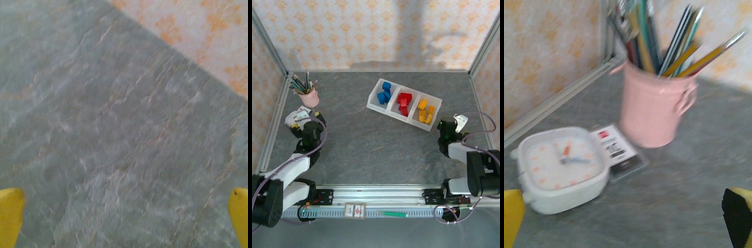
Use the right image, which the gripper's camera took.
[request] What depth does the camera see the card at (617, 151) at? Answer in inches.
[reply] 10.9in.
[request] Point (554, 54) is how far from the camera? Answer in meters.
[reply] 0.405m.
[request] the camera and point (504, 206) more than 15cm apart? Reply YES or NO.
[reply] NO.
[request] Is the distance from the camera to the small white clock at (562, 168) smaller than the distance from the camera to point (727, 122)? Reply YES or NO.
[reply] YES.
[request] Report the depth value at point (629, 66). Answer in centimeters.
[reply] 23.9cm.
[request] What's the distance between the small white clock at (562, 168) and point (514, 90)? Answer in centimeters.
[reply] 20.9cm.
